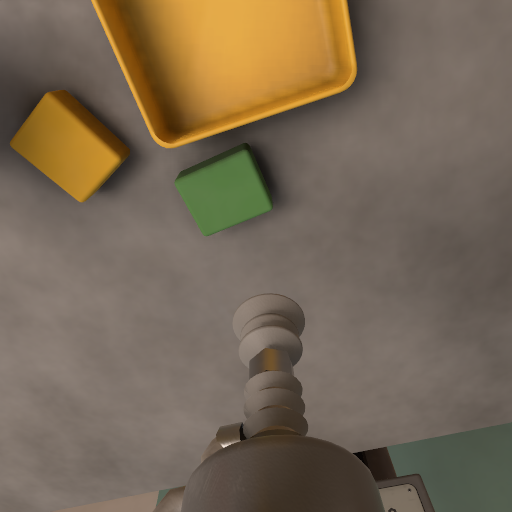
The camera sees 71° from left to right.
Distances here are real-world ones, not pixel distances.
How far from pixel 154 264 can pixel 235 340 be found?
9.6 centimetres

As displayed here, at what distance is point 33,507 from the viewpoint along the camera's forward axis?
1.426 ft

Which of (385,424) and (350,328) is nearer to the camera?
(350,328)

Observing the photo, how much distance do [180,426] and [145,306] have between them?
0.15 metres

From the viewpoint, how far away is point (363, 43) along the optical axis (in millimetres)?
199

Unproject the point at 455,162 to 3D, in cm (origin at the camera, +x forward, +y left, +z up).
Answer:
(23.2, -13.0, 6.1)

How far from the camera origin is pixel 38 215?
0.810 feet

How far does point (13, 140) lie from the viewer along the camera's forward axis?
20.1cm

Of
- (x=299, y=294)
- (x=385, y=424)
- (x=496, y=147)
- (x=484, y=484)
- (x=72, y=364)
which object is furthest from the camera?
(x=484, y=484)

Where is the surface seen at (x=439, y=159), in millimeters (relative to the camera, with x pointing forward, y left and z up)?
(231, -119, 63)

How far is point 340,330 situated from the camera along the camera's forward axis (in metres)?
0.30

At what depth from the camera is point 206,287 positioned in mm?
278

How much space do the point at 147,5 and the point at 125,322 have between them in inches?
8.71

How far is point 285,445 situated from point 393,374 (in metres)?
0.30

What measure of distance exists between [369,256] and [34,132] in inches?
9.05

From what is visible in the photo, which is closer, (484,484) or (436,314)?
(436,314)

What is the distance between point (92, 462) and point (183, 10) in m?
0.43

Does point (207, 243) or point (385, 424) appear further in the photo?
point (385, 424)

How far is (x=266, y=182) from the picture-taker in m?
0.24

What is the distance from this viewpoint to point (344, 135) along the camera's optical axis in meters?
0.22

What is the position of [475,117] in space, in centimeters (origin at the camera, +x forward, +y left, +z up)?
(21.9, -13.5, 8.5)

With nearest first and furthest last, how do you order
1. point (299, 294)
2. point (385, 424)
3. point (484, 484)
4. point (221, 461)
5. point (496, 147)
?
point (221, 461)
point (496, 147)
point (299, 294)
point (385, 424)
point (484, 484)

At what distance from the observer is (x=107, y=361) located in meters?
0.32
